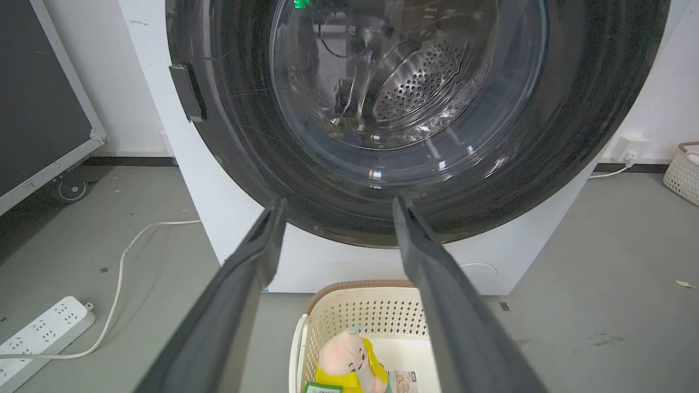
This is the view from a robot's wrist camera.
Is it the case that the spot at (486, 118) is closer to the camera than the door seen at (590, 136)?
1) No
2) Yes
1)
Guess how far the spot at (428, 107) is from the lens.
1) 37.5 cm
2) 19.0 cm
1)
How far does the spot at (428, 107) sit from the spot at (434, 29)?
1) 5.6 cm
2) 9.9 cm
2)
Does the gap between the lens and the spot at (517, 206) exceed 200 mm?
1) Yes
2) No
1)
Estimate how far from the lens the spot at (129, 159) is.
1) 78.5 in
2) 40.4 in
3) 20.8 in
2)
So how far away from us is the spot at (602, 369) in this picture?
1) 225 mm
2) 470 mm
2)
